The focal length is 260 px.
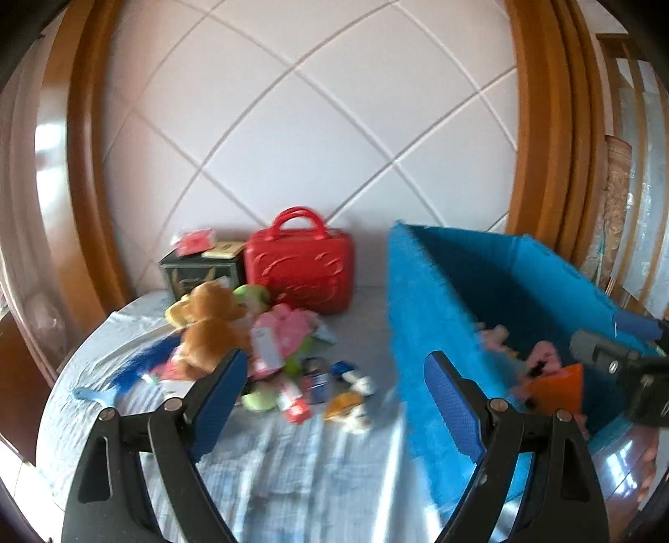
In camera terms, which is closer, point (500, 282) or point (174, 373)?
point (174, 373)

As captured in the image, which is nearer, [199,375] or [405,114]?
[199,375]

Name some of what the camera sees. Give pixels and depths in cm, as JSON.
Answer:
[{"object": "cloth-covered bench", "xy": [292, 472], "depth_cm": 34.6}]

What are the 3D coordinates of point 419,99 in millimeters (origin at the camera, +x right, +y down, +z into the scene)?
(258, -551, 599)

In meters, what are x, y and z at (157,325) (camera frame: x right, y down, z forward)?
(-0.555, 0.137, 0.664)

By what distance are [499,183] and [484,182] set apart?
0.231ft

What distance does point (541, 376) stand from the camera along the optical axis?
1.007 ft

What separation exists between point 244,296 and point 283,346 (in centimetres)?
18.0

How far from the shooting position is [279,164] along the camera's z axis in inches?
27.27

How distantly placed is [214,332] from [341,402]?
270mm

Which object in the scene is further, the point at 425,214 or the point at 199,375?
the point at 425,214

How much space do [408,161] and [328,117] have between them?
272 mm

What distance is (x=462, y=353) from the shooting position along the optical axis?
0.224 meters

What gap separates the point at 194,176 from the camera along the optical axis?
2.247 ft

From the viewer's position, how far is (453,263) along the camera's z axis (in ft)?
2.001

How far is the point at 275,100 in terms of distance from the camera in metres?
0.595

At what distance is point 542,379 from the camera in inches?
11.67

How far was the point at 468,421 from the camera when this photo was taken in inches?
2.66
